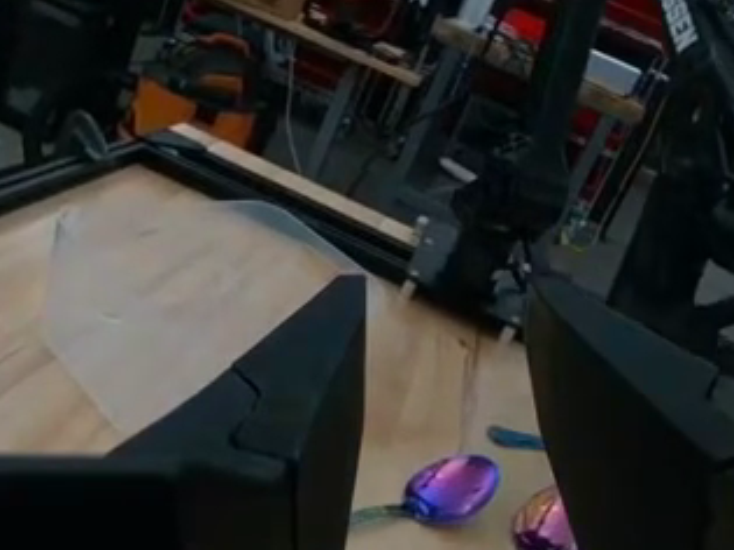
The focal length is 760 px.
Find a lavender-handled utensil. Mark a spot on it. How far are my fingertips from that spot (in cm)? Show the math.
Where the fingertips would meet: at (457, 318), depth ≈ 11.0 cm
Lavender-handled utensil: at (453, 490), depth ≈ 46.0 cm
Ahead = object depth - fingertip depth = 46.0 - 11.0 = 35.0 cm
Right of the fingertips ≈ 3.0 cm
Down from the fingertips ≈ 16.6 cm
Distance = √(ahead² + right² + down²) = √(35.0² + 3.0² + 16.6²) = 38.9 cm
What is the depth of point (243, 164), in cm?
85.9
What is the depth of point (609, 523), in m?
0.078
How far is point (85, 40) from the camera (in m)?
2.627
